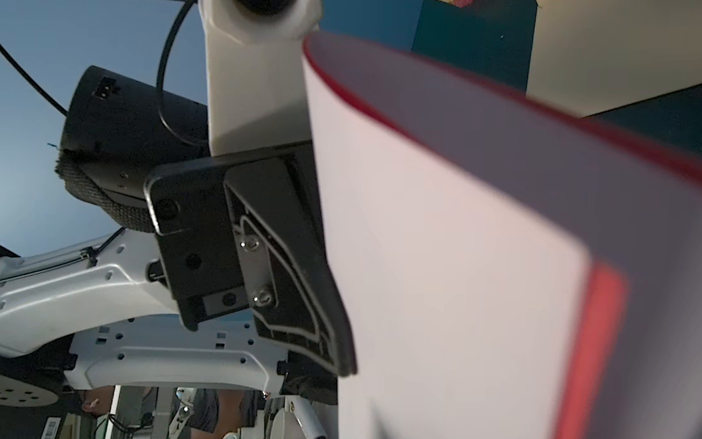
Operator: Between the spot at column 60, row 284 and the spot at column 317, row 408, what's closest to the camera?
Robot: spot at column 60, row 284
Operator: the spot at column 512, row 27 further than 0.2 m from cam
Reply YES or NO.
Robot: YES
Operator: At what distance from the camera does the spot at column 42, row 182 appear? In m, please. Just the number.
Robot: 0.713
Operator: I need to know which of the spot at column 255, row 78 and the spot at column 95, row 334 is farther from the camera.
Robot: spot at column 95, row 334
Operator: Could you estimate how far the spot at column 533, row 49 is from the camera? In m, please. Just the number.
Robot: 0.364
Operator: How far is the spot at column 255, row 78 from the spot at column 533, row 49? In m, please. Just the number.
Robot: 0.304
